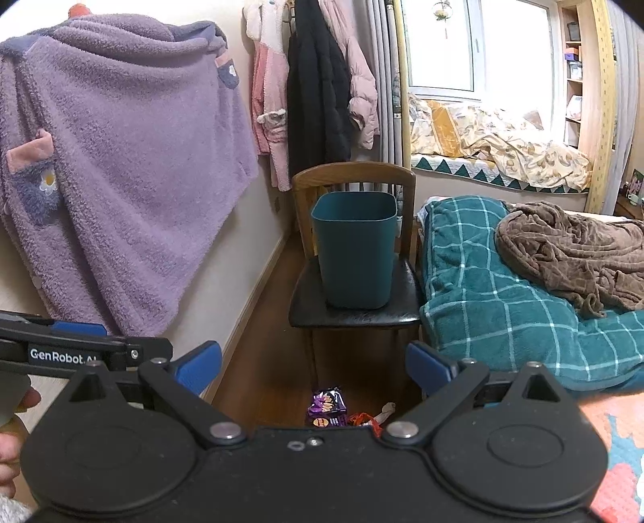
In the real scene, point <506, 125> and point <319, 309> are separated by 195 centimetres, point to point.
Point <372, 275> lies at roughly 76 centimetres from the camera.
Between point <506, 125> and point <319, 309>, the one that comes first in depth is point <319, 309>.
In this image, point <325, 66> is behind point <98, 171> by roughly 69 centimetres.
Measured from the camera, point <234, 62> is 111 centimetres away.
In camera coordinates, point <316, 94> has a depth of 118 centimetres.
